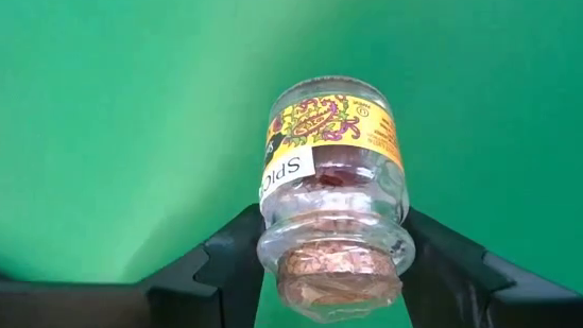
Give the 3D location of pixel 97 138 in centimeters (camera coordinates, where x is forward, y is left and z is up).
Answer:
(22.1, 12.7, 1.7)

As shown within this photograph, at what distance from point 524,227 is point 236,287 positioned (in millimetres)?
219

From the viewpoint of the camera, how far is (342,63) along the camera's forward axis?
190 mm

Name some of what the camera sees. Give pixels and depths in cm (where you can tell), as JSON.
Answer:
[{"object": "small glass spice jar", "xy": [333, 196]}, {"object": "stopper", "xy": [337, 274], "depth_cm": 7.2}]

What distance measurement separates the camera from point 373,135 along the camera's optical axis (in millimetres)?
89

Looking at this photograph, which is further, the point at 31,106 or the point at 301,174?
the point at 31,106

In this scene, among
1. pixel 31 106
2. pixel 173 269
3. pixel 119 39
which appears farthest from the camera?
pixel 31 106

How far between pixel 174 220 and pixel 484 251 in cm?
21.0

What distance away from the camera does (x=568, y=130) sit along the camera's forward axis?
194mm

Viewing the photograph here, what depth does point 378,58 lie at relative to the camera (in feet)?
0.615

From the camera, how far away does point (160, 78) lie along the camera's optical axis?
202 millimetres

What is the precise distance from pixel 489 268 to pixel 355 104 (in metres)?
0.050

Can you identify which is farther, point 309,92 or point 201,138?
point 201,138

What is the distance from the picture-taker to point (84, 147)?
0.736 ft

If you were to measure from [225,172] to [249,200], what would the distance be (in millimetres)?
24

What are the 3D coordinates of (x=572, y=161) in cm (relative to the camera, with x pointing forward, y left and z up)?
(20.1, -16.5, 0.1)

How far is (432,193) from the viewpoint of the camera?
216mm

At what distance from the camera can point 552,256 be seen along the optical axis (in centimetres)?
22.7
